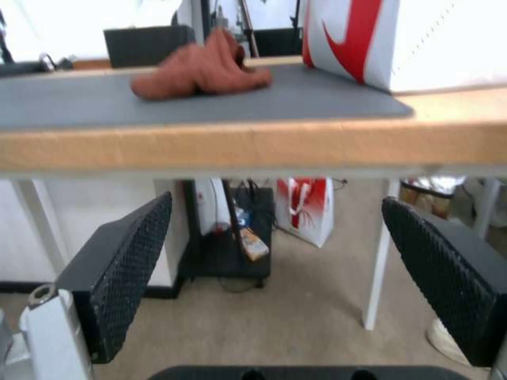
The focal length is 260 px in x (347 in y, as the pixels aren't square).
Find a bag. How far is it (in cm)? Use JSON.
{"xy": [303, 207], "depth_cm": 142.4}
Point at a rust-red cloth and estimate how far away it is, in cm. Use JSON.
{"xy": [212, 67], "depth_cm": 27.8}
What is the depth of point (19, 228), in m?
1.127
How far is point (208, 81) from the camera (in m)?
0.270
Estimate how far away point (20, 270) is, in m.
1.213
